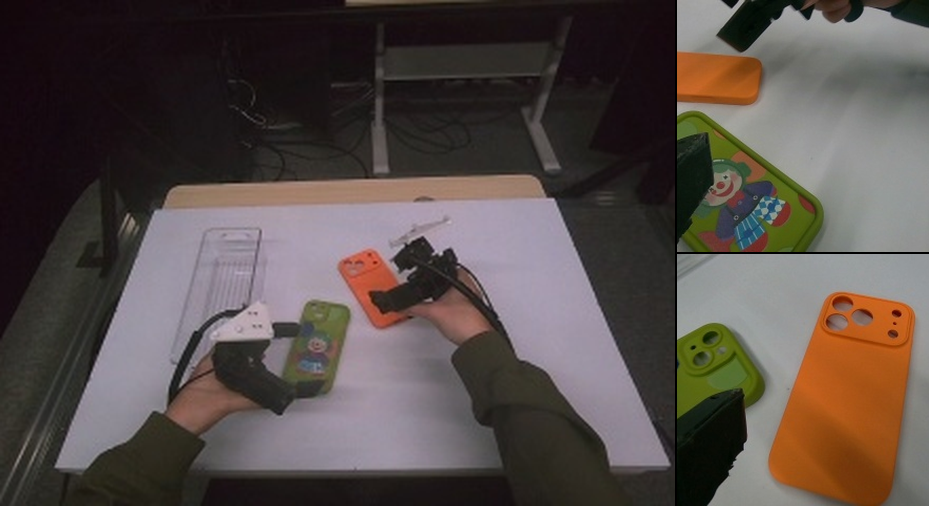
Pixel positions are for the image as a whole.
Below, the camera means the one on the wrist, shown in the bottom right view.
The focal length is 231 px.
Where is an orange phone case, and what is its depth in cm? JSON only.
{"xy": [843, 406], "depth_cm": 15.0}
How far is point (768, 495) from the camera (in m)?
0.14
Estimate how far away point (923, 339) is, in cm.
18.4
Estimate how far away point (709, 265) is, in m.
0.23
